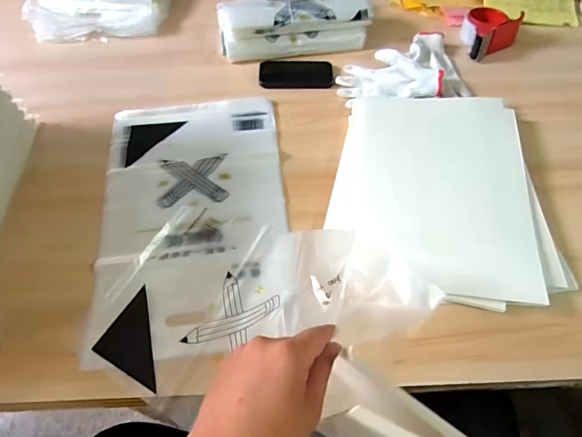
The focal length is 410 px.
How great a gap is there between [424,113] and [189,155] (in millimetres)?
437

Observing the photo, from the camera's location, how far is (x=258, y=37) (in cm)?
84.1

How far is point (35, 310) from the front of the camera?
0.59 metres

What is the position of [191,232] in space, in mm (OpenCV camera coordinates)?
(-153, 22, 636)

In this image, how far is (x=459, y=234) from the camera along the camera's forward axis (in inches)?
24.38

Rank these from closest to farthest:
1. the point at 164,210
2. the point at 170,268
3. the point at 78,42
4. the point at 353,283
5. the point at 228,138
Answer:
the point at 353,283 → the point at 170,268 → the point at 164,210 → the point at 228,138 → the point at 78,42

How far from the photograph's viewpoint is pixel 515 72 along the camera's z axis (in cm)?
85.8

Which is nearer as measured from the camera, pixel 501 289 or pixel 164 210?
pixel 501 289

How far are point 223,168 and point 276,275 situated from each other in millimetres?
234

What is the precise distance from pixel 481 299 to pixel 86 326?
0.54m

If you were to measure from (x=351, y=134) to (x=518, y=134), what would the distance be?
0.927 ft

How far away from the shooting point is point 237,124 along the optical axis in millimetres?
766

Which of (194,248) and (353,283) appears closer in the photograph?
(353,283)

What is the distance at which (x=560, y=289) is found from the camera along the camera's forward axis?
57.1 cm

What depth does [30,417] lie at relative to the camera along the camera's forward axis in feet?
4.04

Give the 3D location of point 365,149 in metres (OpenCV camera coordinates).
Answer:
(0.129, -0.120, 0.715)

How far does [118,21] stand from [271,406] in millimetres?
923

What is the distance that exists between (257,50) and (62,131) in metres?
0.41

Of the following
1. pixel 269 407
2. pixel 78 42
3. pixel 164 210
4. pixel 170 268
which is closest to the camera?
pixel 269 407

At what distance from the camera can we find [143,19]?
90.9 cm

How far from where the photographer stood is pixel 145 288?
1.917 ft

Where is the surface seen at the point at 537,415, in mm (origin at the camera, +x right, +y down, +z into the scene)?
(685, 549, 1151)

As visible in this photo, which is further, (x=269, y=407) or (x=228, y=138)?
(x=228, y=138)
